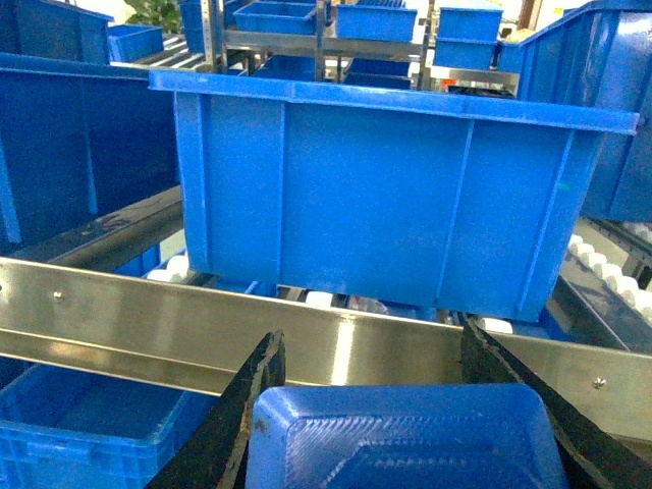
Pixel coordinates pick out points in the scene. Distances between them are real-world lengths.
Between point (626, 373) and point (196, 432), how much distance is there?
0.309m

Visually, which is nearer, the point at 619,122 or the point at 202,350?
the point at 619,122

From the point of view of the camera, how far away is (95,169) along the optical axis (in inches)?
18.43

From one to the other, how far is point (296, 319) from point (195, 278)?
10.5cm

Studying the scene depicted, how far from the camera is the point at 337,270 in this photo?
342mm

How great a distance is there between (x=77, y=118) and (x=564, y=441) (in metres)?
0.517

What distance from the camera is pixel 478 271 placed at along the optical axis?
1.077 ft

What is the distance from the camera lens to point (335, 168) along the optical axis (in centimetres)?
30.9

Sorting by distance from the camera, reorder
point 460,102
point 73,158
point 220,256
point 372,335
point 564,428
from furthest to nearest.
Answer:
point 73,158 → point 220,256 → point 372,335 → point 460,102 → point 564,428

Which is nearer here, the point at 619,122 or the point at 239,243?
the point at 619,122

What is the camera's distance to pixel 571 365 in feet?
0.940

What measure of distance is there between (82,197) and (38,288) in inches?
6.56

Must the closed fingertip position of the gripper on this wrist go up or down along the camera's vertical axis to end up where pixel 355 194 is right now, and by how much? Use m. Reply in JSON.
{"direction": "up", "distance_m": 0.069}

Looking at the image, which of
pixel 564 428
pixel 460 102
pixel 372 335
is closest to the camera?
pixel 564 428

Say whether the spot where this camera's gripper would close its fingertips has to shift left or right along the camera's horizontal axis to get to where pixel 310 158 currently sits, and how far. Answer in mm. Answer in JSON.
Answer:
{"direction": "left", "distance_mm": 29}

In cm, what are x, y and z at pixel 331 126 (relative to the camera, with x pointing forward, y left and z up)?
(29.5, 0.4, 9.2)

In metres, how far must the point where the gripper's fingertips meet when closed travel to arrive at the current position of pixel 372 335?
0.211

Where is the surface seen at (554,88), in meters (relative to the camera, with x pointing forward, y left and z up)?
(0.640, -0.338, 0.261)

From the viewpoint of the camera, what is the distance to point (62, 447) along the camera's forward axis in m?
0.638

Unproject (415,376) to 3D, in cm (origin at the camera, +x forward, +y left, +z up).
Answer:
(31.1, -5.9, -9.2)

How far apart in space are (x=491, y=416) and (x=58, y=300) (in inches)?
14.28

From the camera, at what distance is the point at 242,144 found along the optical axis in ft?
1.027

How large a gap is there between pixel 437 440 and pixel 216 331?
0.930 ft

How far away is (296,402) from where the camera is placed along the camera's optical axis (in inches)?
2.54

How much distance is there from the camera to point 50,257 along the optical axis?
34.0cm

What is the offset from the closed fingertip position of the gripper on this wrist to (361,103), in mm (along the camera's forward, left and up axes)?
(175, -7, 124)
